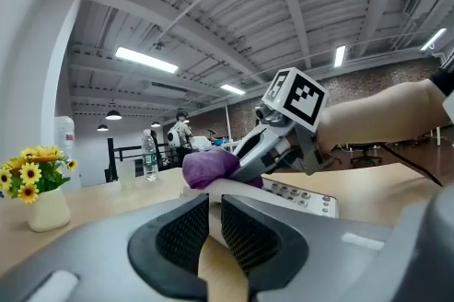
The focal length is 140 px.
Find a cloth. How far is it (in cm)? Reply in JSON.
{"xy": [202, 167], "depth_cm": 19.1}
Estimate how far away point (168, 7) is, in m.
1.616
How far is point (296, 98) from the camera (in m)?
0.154
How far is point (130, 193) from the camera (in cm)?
40.2
